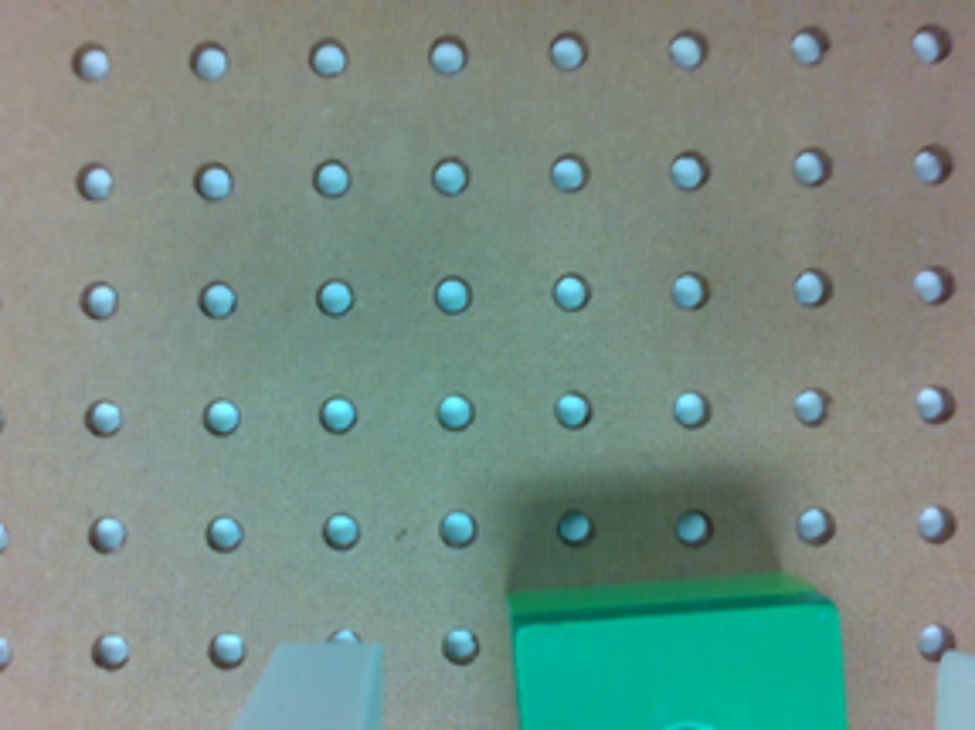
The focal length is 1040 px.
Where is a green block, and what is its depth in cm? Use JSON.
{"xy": [691, 697], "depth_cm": 19.3}
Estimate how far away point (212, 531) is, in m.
0.226
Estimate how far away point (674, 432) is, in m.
0.223
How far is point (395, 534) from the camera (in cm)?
22.5
